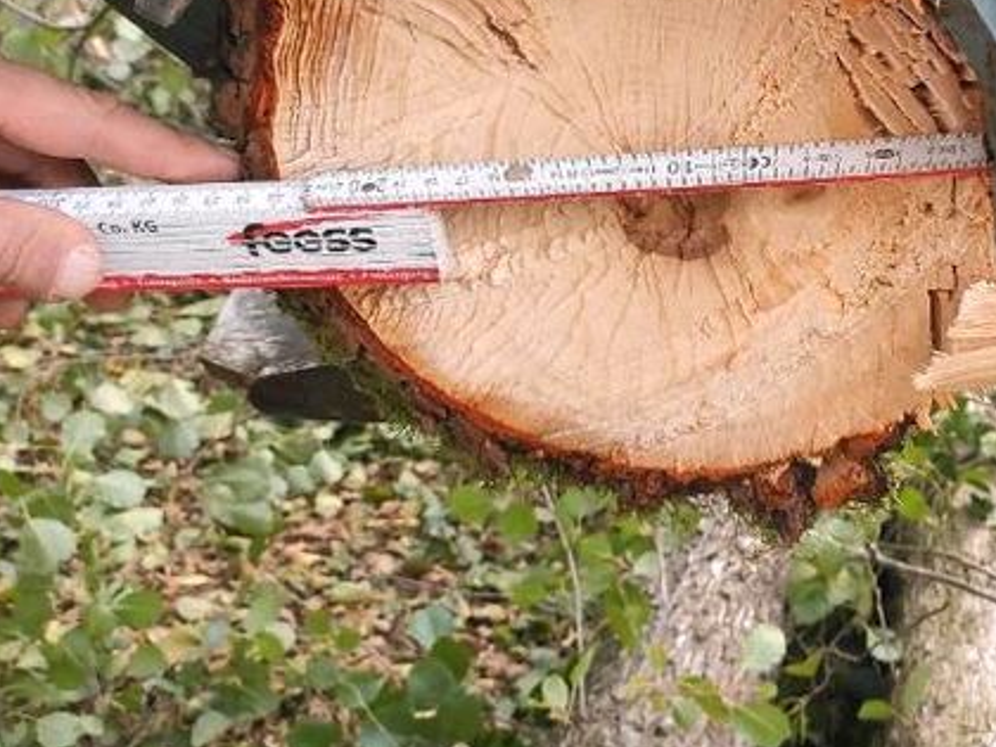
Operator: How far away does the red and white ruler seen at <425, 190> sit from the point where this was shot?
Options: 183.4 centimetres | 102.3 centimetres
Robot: 102.3 centimetres
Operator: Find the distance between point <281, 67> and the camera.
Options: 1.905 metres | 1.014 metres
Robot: 1.014 metres
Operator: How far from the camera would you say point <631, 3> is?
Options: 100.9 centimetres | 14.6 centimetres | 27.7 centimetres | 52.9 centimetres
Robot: 100.9 centimetres
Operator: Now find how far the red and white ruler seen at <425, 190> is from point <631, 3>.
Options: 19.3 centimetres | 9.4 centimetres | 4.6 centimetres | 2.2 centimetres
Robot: 9.4 centimetres
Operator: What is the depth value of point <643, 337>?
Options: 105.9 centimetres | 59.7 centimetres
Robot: 105.9 centimetres
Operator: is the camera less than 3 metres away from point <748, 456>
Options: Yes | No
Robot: Yes
